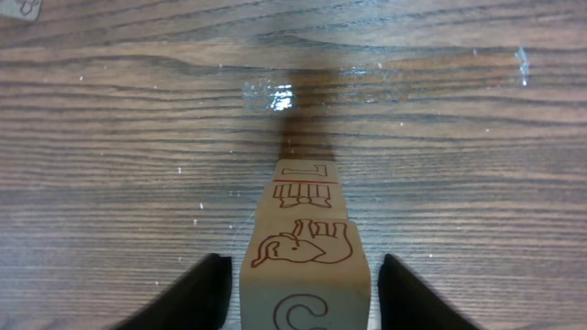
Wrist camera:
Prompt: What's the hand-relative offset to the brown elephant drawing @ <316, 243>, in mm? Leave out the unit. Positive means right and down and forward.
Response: [+7, -16, -5]

